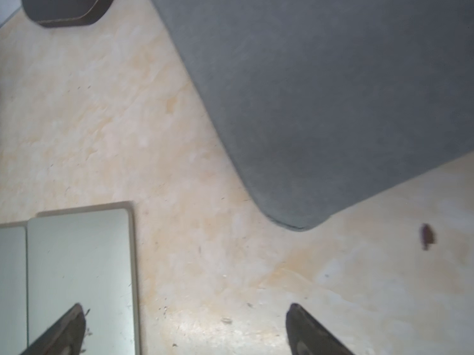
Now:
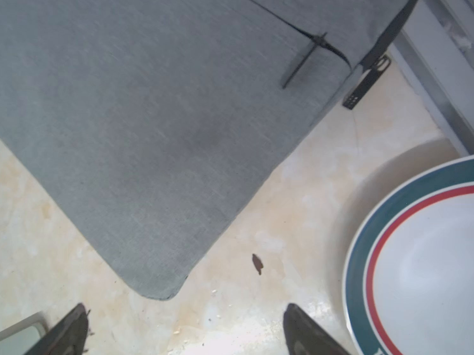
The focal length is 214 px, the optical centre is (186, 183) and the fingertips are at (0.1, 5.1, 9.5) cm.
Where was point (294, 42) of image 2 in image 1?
out of view
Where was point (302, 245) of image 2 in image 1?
out of view
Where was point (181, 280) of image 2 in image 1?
[331, 214]
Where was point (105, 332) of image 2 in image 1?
[193, 244]
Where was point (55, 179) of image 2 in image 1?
[212, 62]
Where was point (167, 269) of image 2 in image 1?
[318, 196]
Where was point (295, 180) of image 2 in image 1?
out of view
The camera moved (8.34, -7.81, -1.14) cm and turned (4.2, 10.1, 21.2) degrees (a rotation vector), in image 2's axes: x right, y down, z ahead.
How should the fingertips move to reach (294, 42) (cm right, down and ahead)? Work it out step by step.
Same point in image 1: out of view, so can't triangulate
Estimated depth ≈ 15.0 cm
Right of the camera ≈ 7.5 cm
Down from the camera ≈ -9.2 cm
Offset = (right, down, depth) - fingertips = (7.5, -9.2, 15.0) - (0.1, 5.1, 9.5) = (7.4, -14.3, 5.5) cm
Is that point where the fingertips would close? no
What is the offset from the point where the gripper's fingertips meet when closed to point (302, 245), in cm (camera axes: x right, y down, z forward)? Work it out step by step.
Same point in image 1: out of view, so can't triangulate
Estimated depth ≈ 18.0 cm
Right of the camera ≈ 9.7 cm
Down from the camera ≈ 4.9 cm
Offset = (right, down, depth) - fingertips = (9.7, 4.9, 18.0) - (0.1, 5.1, 9.5) = (9.6, -0.2, 8.5) cm
Is that point where the fingertips would close? no
